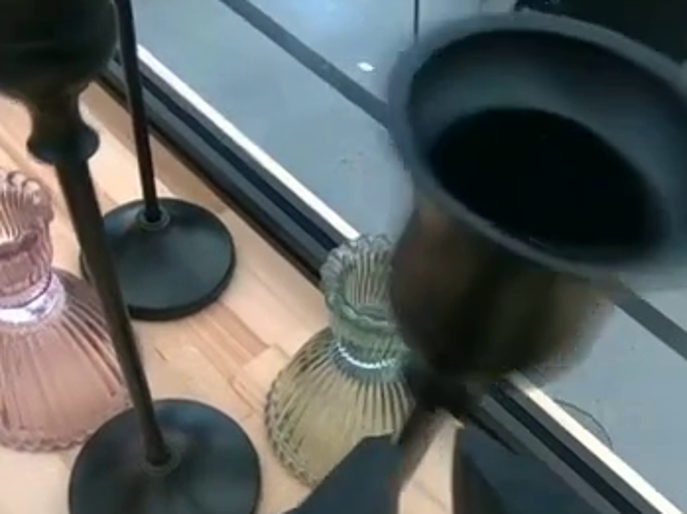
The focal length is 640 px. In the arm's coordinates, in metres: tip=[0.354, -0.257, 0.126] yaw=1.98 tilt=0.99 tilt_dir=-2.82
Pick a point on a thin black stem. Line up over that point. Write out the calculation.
Thin black stem: at (138, 128)
Going straight down, the gripper lands at: (428, 455)
Offset right in the picture ≈ -0.089 m
Offset up in the picture ≈ 0.153 m
Picture right, in the arm's axes = (cos(yaw), sin(yaw)) = (cos(1.98), sin(1.98)) = (-0.398, 0.917)
Picture up, in the arm's axes = (-sin(yaw), cos(yaw)) = (-0.917, -0.398)
Move = offset right * picture right + offset up * picture up = -0.089 * (-0.398, 0.917) + 0.153 * (-0.917, -0.398) = (-0.105, -0.143) m
Goal = tip + move = (0.354, -0.257) + (-0.105, -0.143) = (0.249, -0.400) m
Length of the move = sqrt((-0.105)^2 + (-0.143)^2) = 0.177 m
Lined up before the move (within 0.02 m)? 0.177 >= 0.02, so no
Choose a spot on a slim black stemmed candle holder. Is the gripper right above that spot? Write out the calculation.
Slim black stemmed candle holder: at (172, 253)
Going straight down, the gripper lands at: (428, 455)
Offset right in the picture ≈ -0.084 m
Offset up in the picture ≈ 0.154 m
Picture right, in the arm's axes = (cos(yaw), sin(yaw)) = (cos(1.98), sin(1.98)) = (-0.398, 0.917)
Picture up, in the arm's axes = (-sin(yaw), cos(yaw)) = (-0.917, -0.398)
Move = offset right * picture right + offset up * picture up = -0.084 * (-0.398, 0.917) + 0.154 * (-0.917, -0.398) = (-0.108, -0.138) m
Goal = tip + move = (0.354, -0.257) + (-0.108, -0.138) = (0.246, -0.395) m
Length of the move = sqrt((-0.108)^2 + (-0.138)^2) = 0.175 m
Lined up (within 0.02 m)? 0.175 >= 0.02, so no
